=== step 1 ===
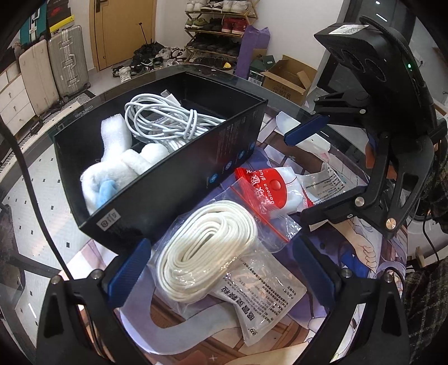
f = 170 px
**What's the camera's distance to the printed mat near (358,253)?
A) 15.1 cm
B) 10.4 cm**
A

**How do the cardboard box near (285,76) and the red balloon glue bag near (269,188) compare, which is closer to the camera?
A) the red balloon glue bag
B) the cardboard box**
A

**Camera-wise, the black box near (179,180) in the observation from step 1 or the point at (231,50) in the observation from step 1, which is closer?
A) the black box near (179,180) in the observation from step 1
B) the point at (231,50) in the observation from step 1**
A

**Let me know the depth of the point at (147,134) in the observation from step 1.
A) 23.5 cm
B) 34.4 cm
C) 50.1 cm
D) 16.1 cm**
D

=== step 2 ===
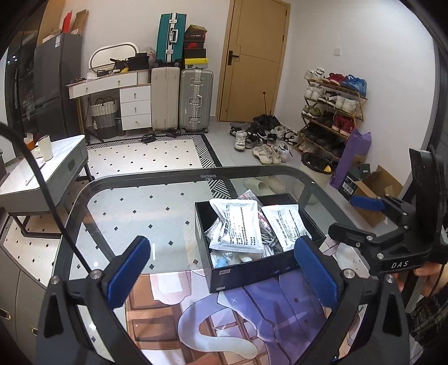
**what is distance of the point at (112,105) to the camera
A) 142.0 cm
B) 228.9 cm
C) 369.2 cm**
A

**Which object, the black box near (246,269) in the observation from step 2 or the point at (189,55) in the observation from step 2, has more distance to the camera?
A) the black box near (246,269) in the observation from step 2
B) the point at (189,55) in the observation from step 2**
B

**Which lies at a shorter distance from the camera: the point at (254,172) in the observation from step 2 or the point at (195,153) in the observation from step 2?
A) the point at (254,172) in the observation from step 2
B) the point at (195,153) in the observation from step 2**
A

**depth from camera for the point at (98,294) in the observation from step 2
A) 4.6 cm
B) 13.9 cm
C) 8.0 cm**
A

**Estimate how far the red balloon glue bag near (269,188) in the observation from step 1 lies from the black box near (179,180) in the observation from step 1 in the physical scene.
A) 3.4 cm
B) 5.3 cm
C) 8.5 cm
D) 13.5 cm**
C

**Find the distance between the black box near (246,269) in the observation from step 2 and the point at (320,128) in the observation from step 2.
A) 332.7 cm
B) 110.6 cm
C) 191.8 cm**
C

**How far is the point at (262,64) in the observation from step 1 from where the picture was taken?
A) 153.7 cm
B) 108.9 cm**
B

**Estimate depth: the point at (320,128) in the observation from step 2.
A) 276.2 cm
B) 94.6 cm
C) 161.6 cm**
C

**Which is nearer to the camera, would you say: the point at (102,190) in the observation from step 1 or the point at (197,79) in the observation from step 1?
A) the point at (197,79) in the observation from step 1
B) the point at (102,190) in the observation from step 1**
B

